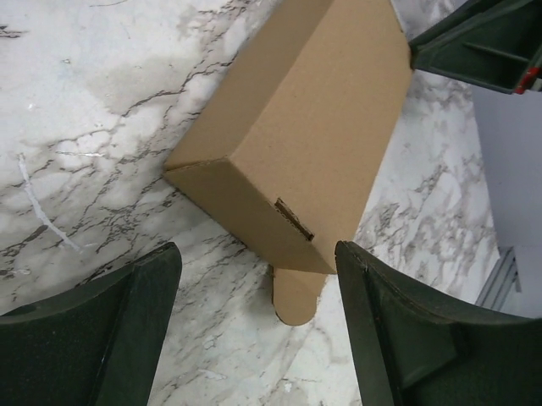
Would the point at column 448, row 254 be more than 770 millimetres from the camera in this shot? No.
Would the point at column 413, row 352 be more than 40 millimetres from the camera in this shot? Yes.
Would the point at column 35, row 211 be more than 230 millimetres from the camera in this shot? No.
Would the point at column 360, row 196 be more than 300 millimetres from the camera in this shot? No.
